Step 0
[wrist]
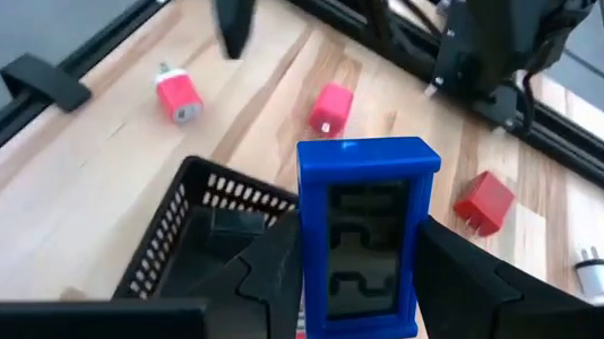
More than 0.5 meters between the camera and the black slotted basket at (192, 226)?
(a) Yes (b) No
(b) No
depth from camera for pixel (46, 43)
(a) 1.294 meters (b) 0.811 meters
(a) 1.294 meters
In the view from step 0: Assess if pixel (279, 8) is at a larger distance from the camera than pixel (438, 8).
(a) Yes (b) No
(b) No
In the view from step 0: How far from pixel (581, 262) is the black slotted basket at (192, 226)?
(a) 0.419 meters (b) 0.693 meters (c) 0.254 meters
(a) 0.419 meters
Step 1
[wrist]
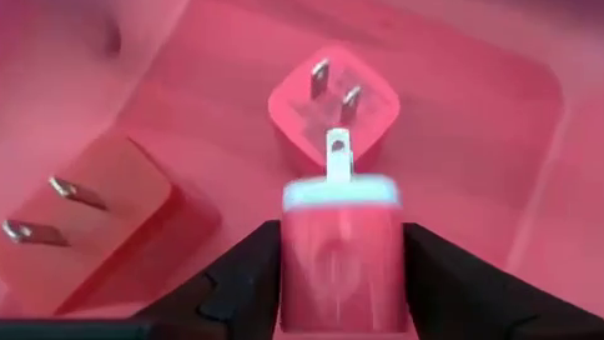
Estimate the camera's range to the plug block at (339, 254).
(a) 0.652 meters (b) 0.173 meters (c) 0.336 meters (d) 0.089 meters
(d) 0.089 meters
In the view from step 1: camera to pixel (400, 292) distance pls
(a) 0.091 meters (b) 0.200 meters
(a) 0.091 meters
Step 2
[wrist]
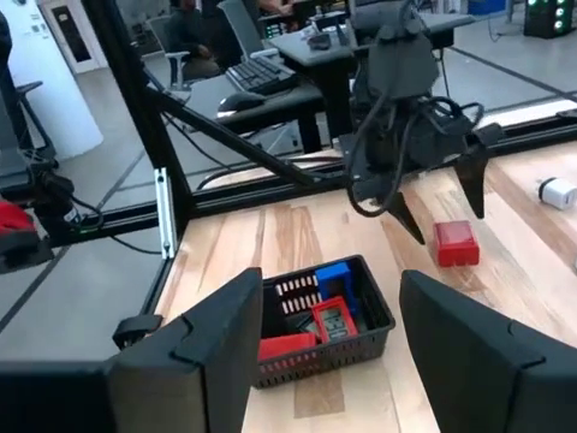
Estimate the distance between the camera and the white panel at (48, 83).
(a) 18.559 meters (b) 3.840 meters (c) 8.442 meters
(b) 3.840 meters
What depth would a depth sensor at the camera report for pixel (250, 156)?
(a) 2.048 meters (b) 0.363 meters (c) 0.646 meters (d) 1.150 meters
(c) 0.646 meters
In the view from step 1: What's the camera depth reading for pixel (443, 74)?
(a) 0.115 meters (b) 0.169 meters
(b) 0.169 meters
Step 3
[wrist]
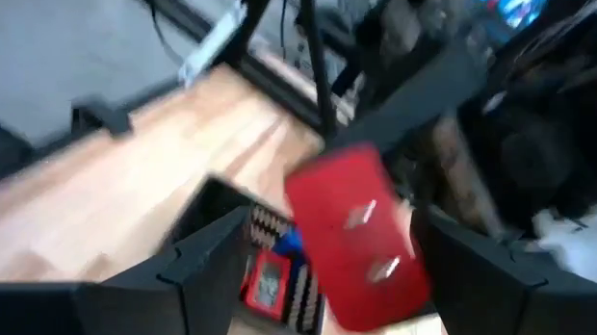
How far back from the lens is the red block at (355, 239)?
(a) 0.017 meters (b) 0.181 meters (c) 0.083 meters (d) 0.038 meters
(c) 0.083 meters
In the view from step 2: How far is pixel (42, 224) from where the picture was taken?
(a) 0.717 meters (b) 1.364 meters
(a) 0.717 meters
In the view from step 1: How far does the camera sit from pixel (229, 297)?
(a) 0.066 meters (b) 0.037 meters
(a) 0.066 meters
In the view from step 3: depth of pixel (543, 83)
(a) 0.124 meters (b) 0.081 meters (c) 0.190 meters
(a) 0.124 meters
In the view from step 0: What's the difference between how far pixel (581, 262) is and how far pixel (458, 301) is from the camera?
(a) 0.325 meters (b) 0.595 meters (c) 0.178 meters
(a) 0.325 meters
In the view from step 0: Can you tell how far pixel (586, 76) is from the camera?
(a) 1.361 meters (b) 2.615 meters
(b) 2.615 meters
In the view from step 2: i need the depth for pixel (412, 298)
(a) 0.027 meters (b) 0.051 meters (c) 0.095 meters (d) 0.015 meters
(c) 0.095 meters
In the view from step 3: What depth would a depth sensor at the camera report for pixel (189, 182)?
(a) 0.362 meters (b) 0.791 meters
(a) 0.362 meters
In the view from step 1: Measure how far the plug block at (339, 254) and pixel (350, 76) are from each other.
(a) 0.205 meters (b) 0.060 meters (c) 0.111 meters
(b) 0.060 meters
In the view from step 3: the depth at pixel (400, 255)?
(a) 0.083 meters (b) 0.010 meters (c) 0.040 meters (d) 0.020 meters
(a) 0.083 meters
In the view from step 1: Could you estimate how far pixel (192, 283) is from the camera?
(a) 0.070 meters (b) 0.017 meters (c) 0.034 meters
(a) 0.070 meters
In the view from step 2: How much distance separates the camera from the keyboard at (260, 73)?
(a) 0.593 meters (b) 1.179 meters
(b) 1.179 meters
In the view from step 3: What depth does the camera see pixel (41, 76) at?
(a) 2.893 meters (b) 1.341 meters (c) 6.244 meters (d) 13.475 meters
(b) 1.341 meters
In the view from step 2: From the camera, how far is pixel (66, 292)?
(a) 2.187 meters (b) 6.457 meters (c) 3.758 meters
(a) 2.187 meters
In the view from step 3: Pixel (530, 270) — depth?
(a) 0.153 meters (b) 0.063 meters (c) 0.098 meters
(b) 0.063 meters
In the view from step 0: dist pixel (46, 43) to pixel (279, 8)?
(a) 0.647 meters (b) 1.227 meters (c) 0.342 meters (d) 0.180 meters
(b) 1.227 meters
